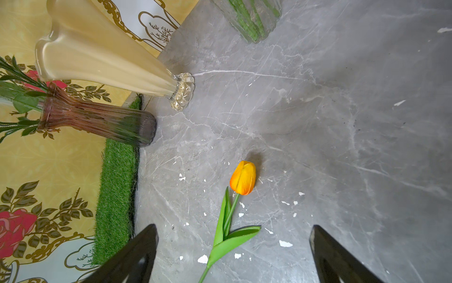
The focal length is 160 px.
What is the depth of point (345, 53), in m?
0.197
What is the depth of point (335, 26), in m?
0.210
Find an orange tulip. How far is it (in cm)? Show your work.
Location: (242, 181)
Endpoints: (237, 193), (250, 162)
Apparent span = √((250 - 237)² + (193 - 162)²) = 34 px
Actual span ≈ 4.5 cm
Distance from the camera = focal length · actual span / apparent span = 160 · 4.5 / 34 = 21.2 cm
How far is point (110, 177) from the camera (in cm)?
58.7
